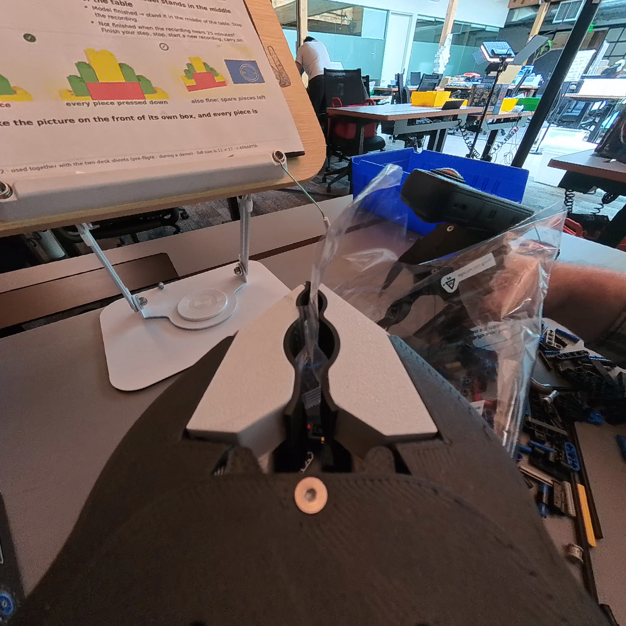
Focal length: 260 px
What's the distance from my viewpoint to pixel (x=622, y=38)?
Roughly 453.2 centimeters from the viewpoint.
